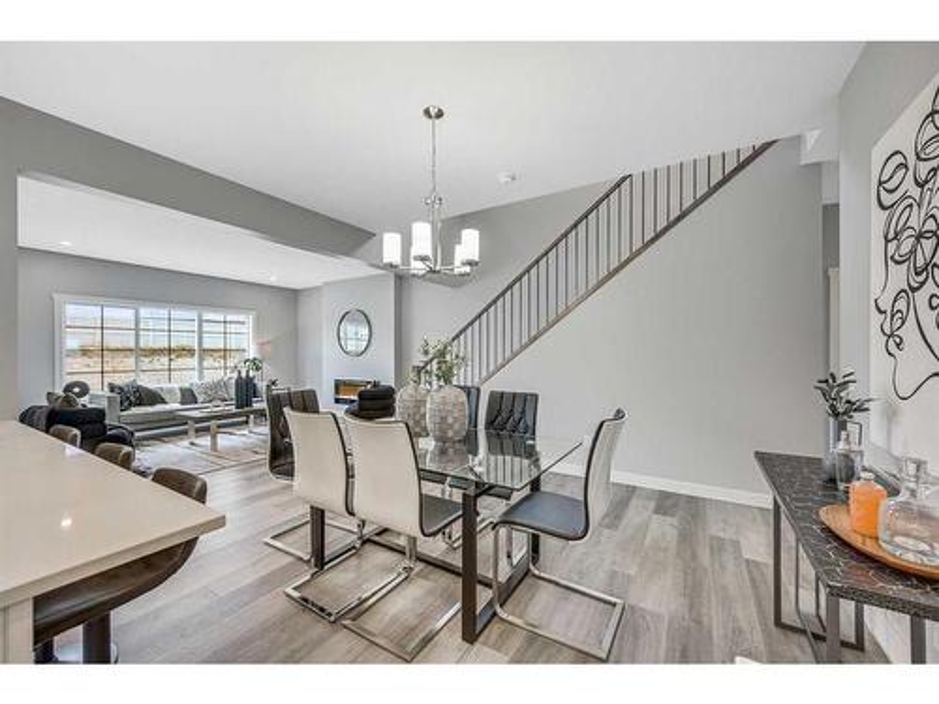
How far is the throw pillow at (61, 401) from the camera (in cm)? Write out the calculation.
Edge pixels: (46, 398), (80, 403)
True size ≈ 33.8 cm
Size in the image = √((80 − 46)² + (403 − 398)²) = 34 px
Focal length ≈ 390 px
Depth = focal length × true size ÷ size in the image = 390 × 33.8 ÷ 34 = 387.7 cm
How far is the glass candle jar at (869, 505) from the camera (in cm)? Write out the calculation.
Edge pixels: (871, 472), (858, 535)
True size ≈ 18.4 cm
Size in the image = √((871 − 858)² + (535 − 472)²) = 64 px
Depth = focal length × true size ÷ size in the image = 390 × 18.4 ÷ 64 = 112.1 cm
